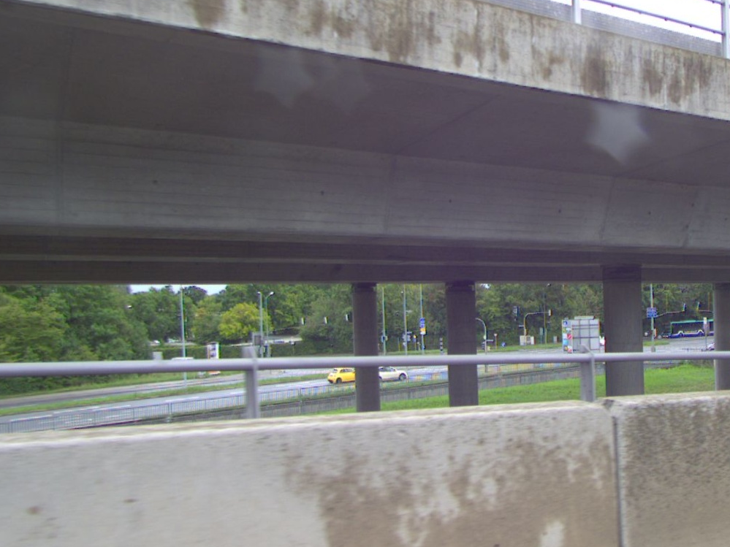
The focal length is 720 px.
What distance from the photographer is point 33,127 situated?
8.24 meters

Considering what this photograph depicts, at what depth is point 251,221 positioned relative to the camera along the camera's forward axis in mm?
9453

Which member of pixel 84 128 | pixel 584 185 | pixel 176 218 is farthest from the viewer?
pixel 584 185

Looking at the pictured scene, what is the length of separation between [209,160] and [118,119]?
106 centimetres

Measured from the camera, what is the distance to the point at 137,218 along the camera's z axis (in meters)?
8.93

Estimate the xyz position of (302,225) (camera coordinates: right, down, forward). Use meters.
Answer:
(-0.79, -0.60, 9.74)

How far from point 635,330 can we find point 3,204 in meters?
18.3

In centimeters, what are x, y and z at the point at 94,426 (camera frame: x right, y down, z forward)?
(-1859, 1033, 5259)

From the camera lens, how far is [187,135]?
8.89 m

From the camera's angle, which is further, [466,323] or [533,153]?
[466,323]

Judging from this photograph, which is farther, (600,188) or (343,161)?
(600,188)

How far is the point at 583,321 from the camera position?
74.4m

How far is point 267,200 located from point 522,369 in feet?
205

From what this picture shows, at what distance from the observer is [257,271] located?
82.5 feet

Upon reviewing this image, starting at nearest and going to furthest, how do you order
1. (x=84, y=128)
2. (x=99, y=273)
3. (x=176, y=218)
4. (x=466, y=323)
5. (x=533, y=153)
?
(x=84, y=128)
(x=176, y=218)
(x=533, y=153)
(x=99, y=273)
(x=466, y=323)

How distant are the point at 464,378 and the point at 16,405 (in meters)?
49.1

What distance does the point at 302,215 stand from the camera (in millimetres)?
9706

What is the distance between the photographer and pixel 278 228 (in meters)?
9.63

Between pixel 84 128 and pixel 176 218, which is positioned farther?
pixel 176 218

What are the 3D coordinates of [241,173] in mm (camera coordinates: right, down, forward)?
(-1485, -1176, 9233)

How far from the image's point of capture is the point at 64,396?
66.6 m

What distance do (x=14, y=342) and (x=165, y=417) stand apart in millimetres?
34886

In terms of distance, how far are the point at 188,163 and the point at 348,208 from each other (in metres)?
2.12
